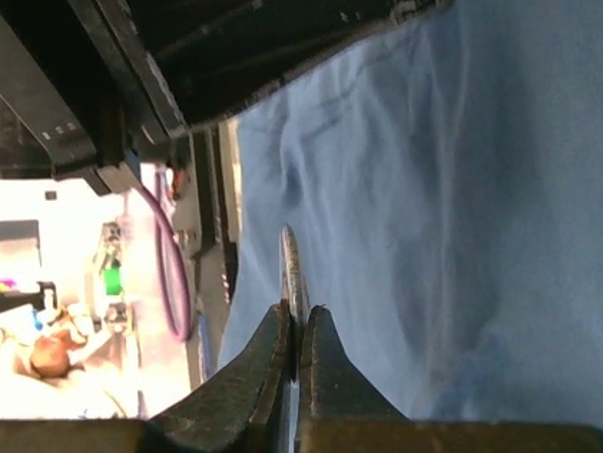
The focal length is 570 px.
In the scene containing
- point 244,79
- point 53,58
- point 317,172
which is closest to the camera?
point 53,58

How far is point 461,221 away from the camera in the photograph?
5.71 inches

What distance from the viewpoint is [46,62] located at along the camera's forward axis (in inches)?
4.29

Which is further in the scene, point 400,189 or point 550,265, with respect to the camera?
point 400,189

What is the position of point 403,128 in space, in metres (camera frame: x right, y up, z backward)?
(0.030, 0.029, -0.168)

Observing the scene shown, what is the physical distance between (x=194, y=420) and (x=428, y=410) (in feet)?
0.341

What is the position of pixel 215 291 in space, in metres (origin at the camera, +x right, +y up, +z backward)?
(-0.058, -0.044, -0.380)

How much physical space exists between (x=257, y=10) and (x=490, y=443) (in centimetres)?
12.3

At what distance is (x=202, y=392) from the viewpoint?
0.290 feet

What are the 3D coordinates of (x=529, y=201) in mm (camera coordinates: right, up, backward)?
(51, 6, -125)

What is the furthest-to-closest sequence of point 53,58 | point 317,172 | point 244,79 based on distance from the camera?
1. point 317,172
2. point 244,79
3. point 53,58

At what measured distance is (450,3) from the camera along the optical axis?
0.147m

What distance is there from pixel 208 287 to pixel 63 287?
2.428 feet

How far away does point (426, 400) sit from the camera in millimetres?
162

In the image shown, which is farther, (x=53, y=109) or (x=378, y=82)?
(x=378, y=82)

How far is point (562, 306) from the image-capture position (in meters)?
0.118

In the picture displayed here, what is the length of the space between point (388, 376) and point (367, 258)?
0.040 m

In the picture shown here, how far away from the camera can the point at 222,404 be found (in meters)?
0.082

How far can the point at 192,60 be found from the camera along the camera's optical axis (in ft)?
0.459

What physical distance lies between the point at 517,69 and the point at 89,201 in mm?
704

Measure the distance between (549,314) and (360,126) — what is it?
93 millimetres

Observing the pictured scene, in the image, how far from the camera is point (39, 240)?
7.520 ft
